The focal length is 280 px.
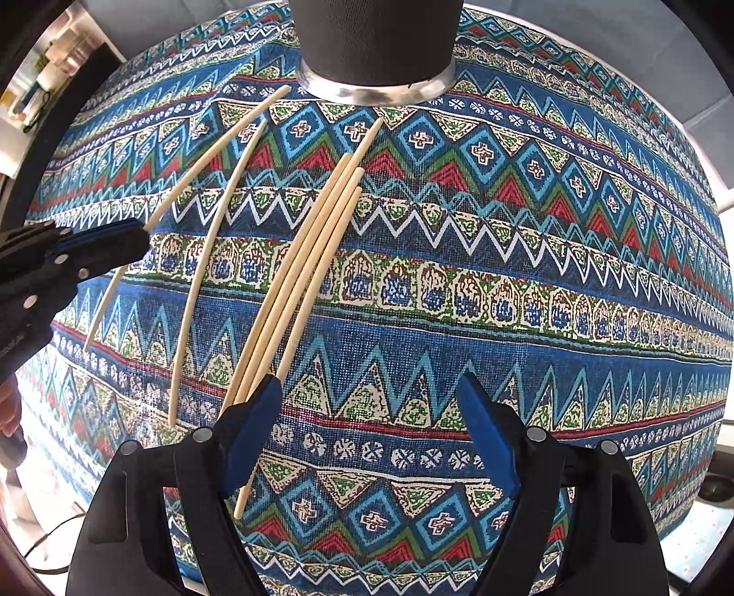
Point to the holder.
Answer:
(376, 41)

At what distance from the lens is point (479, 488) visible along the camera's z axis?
0.390ft

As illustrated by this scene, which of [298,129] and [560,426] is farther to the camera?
[298,129]

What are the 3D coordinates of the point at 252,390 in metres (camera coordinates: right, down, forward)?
(-0.055, 0.041, 0.125)

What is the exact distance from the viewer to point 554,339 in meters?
0.127

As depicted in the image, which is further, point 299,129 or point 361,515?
point 299,129

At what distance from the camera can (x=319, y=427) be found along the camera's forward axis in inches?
4.88

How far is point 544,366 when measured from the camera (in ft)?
0.410

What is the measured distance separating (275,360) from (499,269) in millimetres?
121

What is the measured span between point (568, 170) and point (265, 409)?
0.220 metres

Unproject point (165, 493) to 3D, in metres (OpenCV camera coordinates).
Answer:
(-0.135, 0.127, 0.120)

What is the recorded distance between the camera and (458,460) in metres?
0.122

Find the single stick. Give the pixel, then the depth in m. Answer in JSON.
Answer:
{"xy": [206, 256], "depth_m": 0.136}

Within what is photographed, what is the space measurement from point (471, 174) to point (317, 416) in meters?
0.152

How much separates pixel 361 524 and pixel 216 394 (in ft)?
0.345

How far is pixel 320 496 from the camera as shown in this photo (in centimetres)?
11.9

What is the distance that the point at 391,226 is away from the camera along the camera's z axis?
13.6 cm

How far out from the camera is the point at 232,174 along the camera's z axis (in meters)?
0.140
